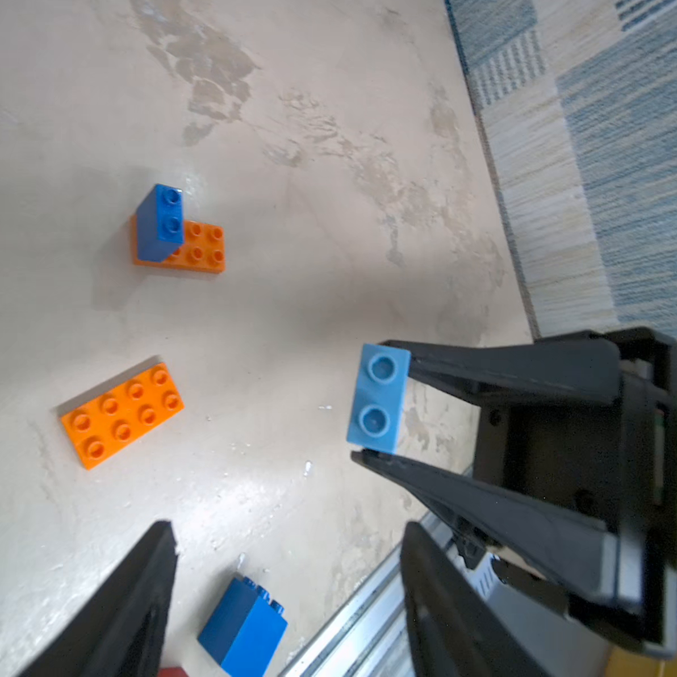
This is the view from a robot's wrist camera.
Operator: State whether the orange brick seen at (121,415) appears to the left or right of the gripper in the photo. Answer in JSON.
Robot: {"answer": "left"}
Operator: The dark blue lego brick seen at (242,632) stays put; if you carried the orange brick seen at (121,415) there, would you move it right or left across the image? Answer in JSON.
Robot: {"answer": "right"}
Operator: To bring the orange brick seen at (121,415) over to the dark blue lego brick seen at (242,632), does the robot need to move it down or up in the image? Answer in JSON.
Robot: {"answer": "down"}
